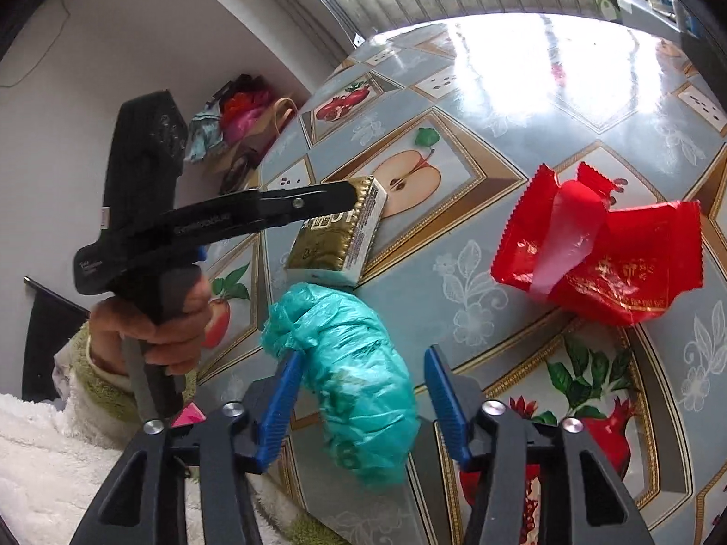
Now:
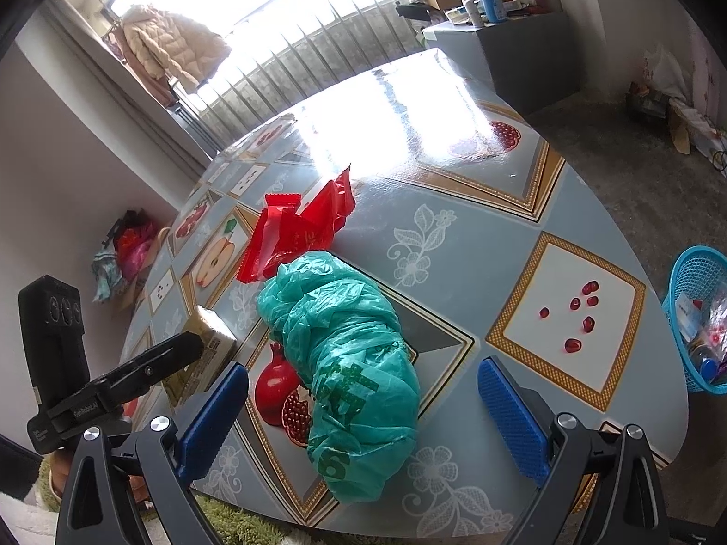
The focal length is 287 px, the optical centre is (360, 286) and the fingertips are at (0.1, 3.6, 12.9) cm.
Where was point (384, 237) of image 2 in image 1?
[686, 324]
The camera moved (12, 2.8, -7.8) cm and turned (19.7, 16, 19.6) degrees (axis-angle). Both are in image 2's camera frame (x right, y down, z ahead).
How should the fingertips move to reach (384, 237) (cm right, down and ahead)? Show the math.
Same point in image 1: (686, 324)
Lens distortion: too large to triangulate
Depth ≈ 18.3 cm
Right of the camera = (x - centre x) × depth / focal length = (384 - 360) × 18.3 / 287 = 1.5 cm
Down from the camera = (y - centre y) × depth / focal length = (237 - 286) × 18.3 / 287 = -3.1 cm
Offset = (right, down, depth) - fingertips = (1.5, -3.1, 18.3) - (0.1, 3.6, 12.9) = (1.4, -6.7, 5.4) cm
Between the fingers? no
